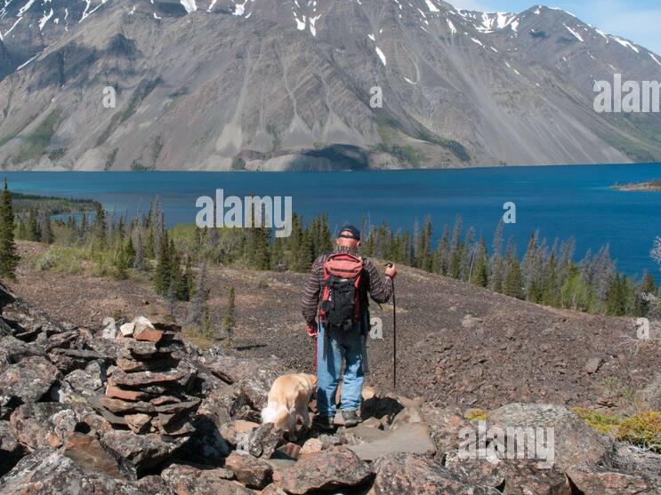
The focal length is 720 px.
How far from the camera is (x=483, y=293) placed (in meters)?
46.8

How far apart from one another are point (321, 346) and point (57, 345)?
393 centimetres

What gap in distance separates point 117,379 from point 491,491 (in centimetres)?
401

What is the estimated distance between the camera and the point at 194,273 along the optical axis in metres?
45.8

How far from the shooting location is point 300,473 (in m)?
7.22

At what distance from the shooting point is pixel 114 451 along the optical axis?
21.2 ft

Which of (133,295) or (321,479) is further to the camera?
(133,295)

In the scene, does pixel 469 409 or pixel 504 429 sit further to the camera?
pixel 469 409

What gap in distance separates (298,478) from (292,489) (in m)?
0.13

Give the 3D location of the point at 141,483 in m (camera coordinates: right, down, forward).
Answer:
(-1.64, 2.05, 6.02)

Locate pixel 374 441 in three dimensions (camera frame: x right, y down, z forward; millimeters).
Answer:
(588, 2648, 9882)

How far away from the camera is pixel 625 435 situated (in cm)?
1289

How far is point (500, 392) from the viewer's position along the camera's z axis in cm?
2058

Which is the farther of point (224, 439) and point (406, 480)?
point (224, 439)

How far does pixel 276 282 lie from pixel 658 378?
110 feet

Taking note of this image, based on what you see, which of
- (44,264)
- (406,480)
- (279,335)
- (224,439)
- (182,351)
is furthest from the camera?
(44,264)

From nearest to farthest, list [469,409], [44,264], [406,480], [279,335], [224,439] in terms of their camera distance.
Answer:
[406,480] → [224,439] → [469,409] → [279,335] → [44,264]

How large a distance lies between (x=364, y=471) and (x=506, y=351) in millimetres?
18160

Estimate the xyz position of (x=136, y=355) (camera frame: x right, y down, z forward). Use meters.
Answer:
(-2.16, 1.20, 7.76)

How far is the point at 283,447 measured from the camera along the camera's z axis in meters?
8.75

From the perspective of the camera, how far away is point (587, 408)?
18745mm

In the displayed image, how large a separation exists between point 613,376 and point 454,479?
1734 cm

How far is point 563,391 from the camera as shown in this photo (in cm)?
2095
